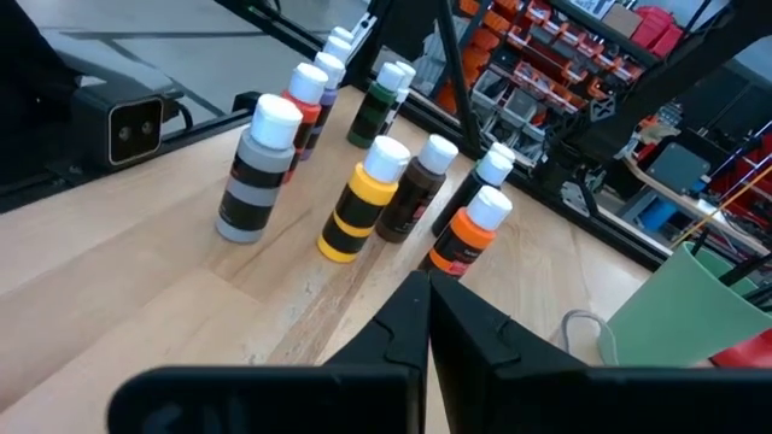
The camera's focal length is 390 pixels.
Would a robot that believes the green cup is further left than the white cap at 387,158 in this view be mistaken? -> Yes
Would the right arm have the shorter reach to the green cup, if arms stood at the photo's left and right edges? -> Yes
